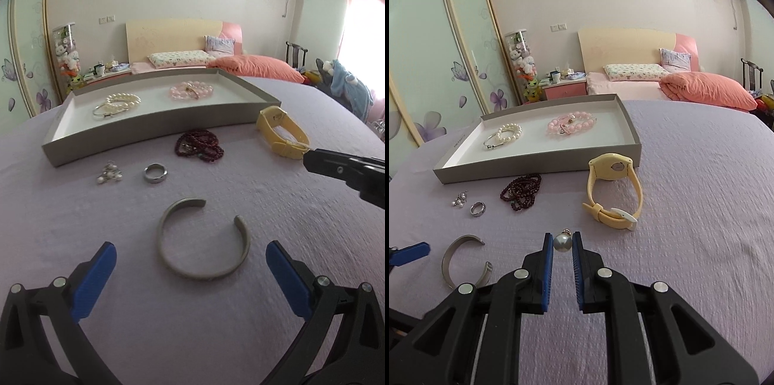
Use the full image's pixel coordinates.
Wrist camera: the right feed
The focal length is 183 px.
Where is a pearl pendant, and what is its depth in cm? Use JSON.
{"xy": [562, 242], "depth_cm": 11.9}
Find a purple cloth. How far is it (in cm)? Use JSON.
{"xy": [711, 207], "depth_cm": 15.2}
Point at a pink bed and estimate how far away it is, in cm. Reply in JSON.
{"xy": [666, 80], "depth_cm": 104.5}
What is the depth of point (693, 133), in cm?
24.8
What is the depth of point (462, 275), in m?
0.16
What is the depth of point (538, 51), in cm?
165.1
